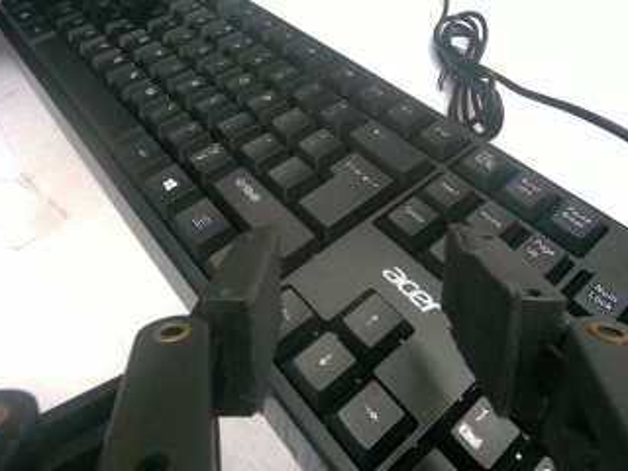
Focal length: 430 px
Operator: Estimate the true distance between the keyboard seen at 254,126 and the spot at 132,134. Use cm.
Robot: 5.3 centimeters
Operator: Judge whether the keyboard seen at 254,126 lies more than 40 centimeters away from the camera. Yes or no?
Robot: no
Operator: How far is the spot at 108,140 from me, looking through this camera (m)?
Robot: 0.185 meters
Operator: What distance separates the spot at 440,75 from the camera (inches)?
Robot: 9.3 inches
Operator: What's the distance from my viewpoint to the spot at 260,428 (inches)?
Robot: 5.0 inches
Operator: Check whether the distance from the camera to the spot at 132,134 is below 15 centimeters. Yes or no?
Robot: no
